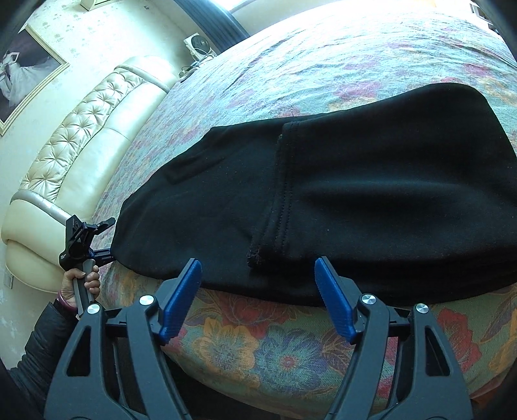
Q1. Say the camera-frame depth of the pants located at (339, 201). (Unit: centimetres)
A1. Estimated at 13 cm.

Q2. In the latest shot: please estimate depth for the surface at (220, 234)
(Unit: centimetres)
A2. 19 cm, roughly.

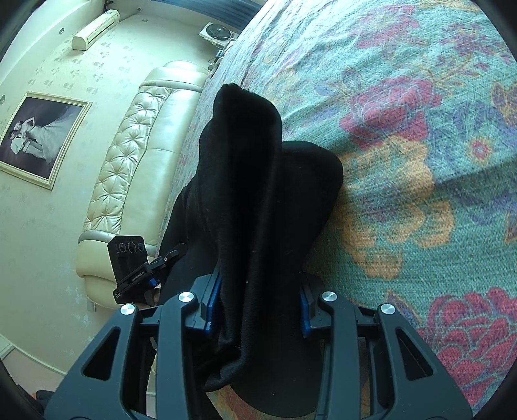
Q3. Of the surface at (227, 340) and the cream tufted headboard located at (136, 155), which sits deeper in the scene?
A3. It's the cream tufted headboard located at (136, 155).

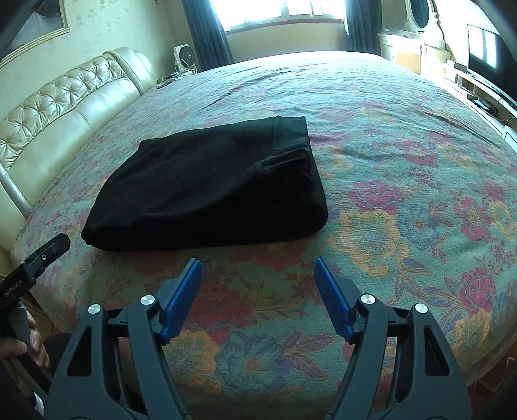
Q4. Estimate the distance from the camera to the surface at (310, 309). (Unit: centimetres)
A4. It's about 13 cm away.

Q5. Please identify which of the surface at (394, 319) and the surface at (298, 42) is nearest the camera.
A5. The surface at (394, 319), by the look of it.

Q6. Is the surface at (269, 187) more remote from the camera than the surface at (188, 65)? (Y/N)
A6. N

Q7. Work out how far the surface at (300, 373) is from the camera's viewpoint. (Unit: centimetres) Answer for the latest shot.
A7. Close to 10 cm.

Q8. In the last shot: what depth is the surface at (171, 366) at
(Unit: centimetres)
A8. It's 12 cm away.

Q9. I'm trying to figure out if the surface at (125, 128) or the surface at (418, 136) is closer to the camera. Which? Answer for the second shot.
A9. The surface at (418, 136), I think.

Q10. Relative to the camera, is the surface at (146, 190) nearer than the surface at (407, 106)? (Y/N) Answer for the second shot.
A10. N

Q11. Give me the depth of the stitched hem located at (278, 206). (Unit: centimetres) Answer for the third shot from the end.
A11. 15 cm, roughly.

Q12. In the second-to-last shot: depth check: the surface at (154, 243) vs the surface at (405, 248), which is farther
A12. the surface at (154, 243)

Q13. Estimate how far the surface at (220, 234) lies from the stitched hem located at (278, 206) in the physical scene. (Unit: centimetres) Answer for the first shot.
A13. They're about 7 cm apart.

